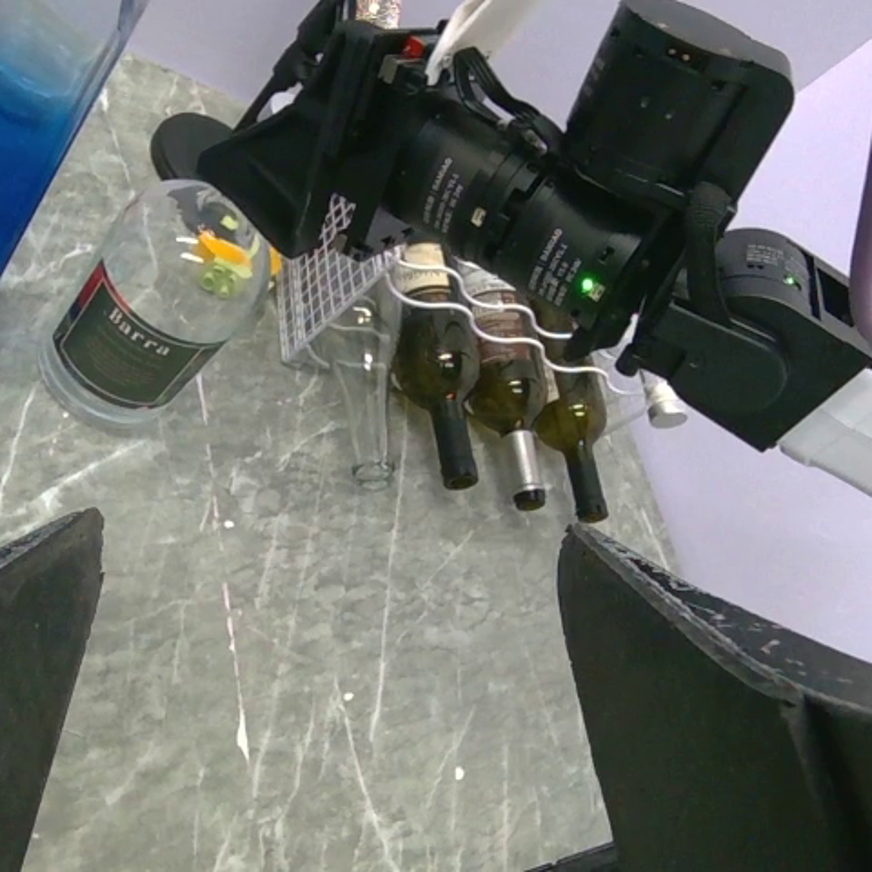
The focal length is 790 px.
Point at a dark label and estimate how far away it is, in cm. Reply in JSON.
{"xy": [129, 364], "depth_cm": 45.0}
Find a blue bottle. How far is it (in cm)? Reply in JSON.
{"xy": [28, 53], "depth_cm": 30.7}
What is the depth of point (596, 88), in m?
0.28
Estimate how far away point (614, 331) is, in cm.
32.6
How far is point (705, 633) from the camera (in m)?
0.09
